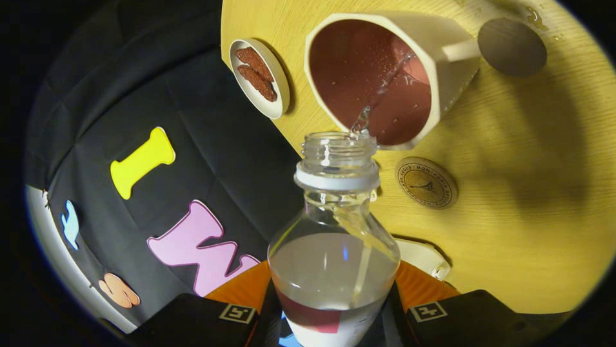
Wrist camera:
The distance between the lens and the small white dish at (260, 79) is 38.6 centimeters.
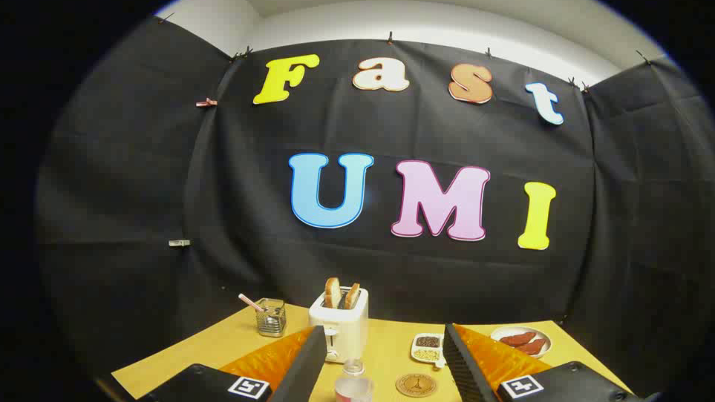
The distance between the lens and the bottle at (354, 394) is 23.4 centimeters.
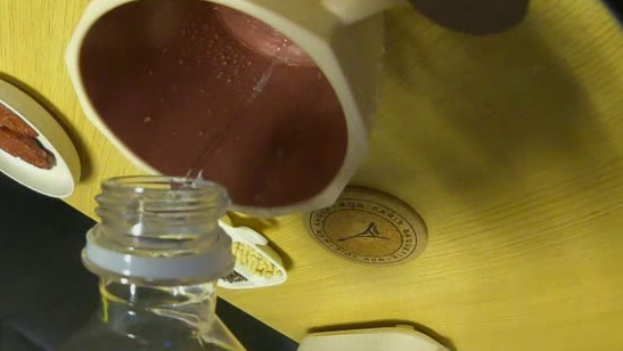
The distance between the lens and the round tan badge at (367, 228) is 30.3 centimeters.
